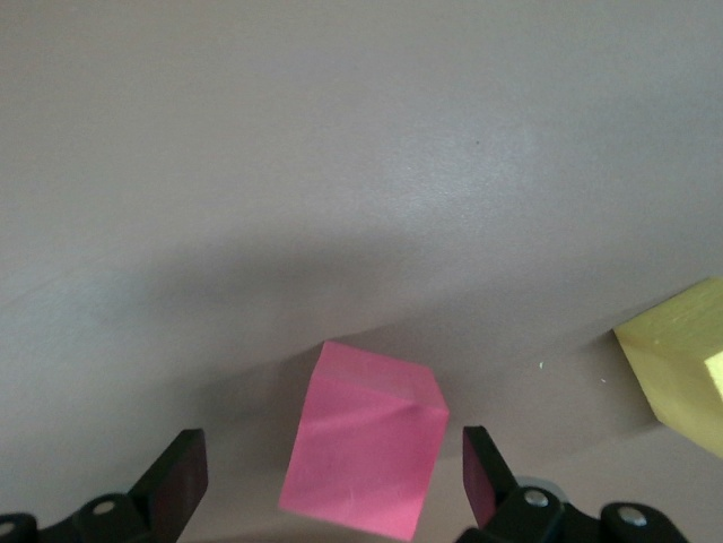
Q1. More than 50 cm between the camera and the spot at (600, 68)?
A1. No.

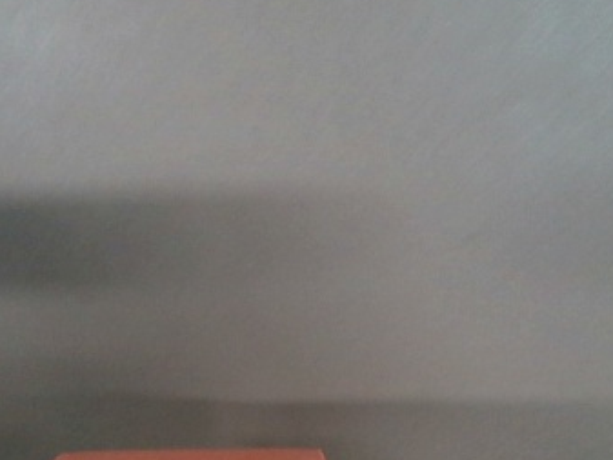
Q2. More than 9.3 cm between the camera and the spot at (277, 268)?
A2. Yes.

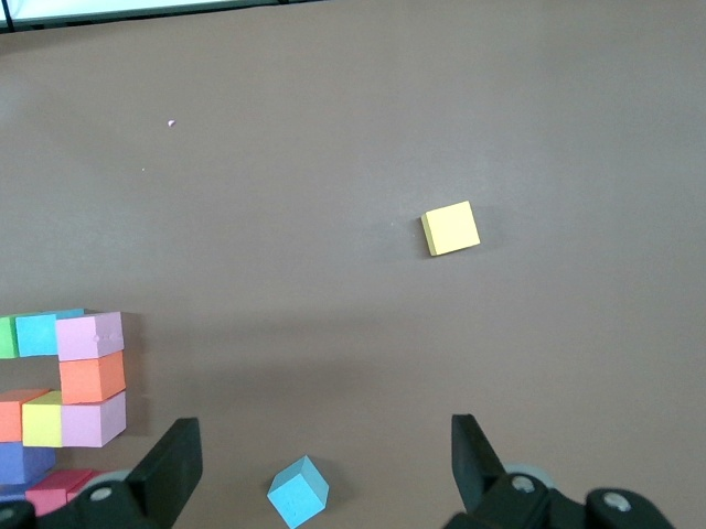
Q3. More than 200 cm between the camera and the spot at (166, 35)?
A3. No.

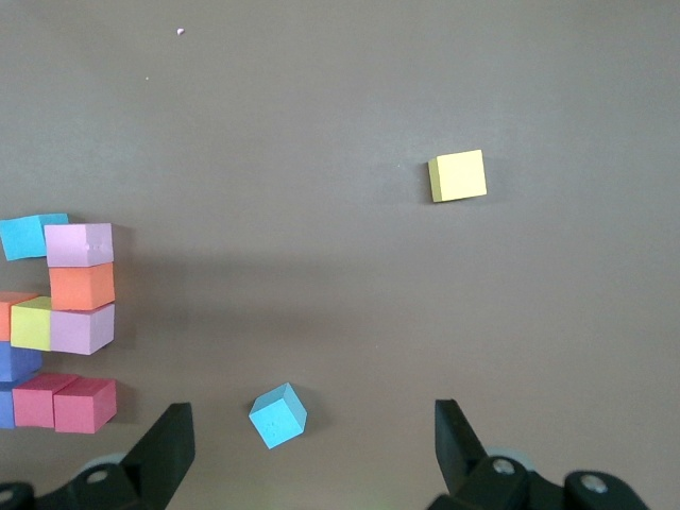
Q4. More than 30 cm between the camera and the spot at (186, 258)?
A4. Yes.

